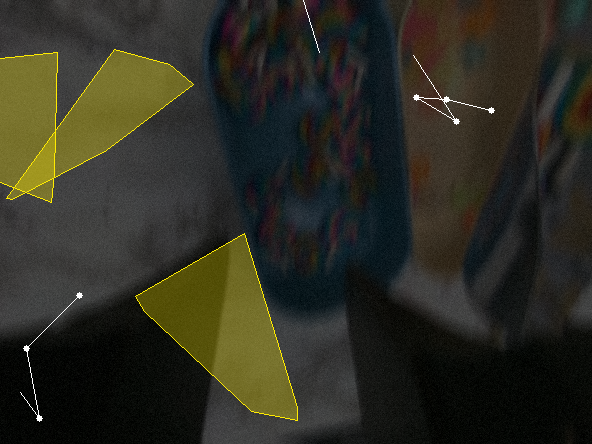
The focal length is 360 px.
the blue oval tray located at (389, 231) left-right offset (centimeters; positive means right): 7
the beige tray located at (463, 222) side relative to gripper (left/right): right
